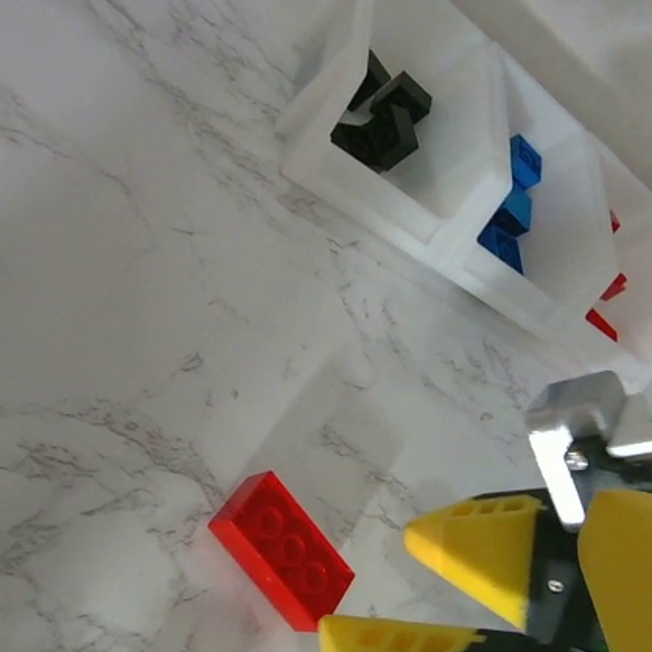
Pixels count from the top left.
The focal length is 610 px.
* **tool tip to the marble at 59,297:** 19.4 cm.
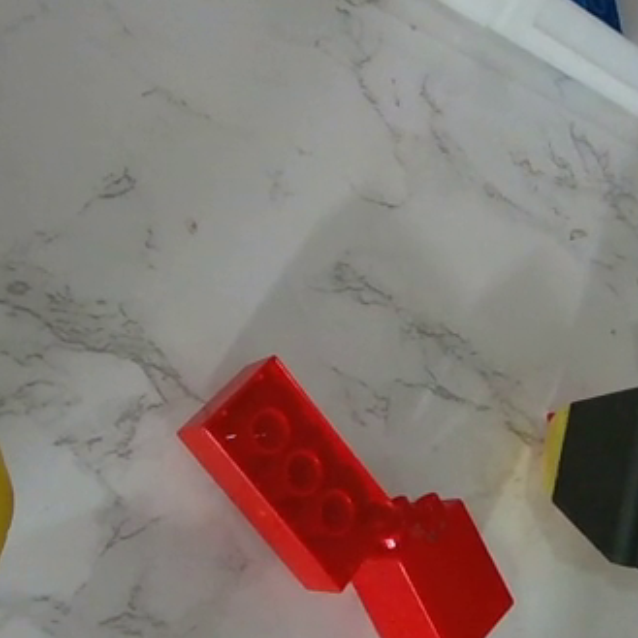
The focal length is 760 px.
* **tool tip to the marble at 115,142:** 17.9 cm.
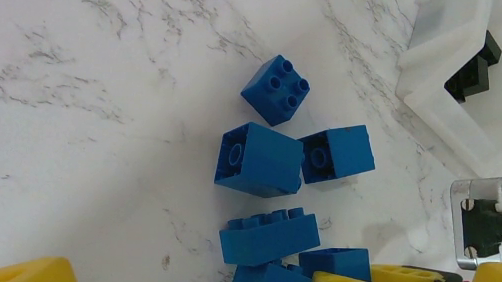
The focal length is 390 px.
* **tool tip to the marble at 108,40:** 17.0 cm.
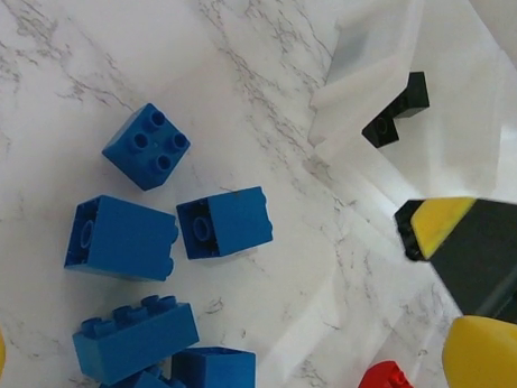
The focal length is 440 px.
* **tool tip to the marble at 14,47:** 18.1 cm.
